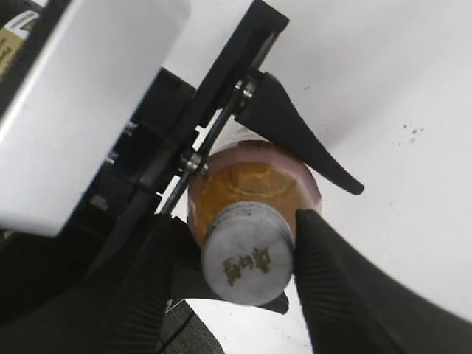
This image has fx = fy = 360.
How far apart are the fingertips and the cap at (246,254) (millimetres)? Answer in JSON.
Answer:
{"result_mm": 14}
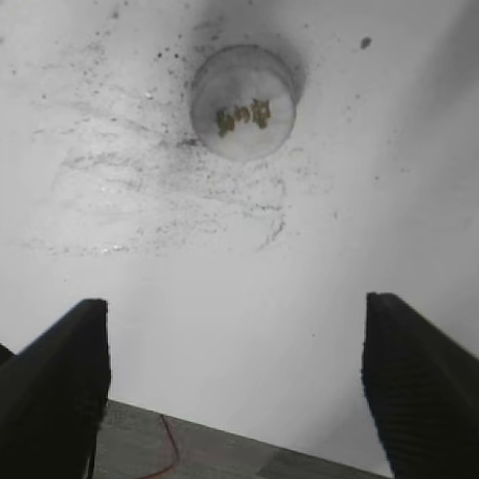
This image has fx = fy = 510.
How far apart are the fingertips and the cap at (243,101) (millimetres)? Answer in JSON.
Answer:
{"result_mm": 60}
